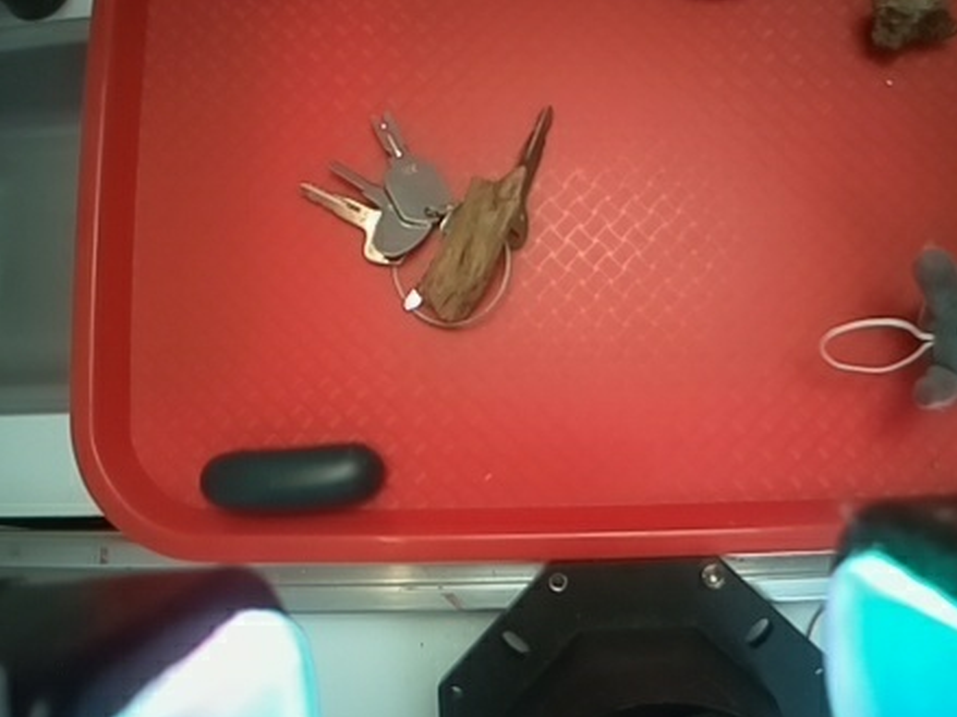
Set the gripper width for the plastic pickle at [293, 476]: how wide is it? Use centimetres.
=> 2.5 centimetres
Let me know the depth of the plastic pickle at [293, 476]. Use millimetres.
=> 264 millimetres
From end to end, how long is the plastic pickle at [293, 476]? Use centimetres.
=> 6.9 centimetres
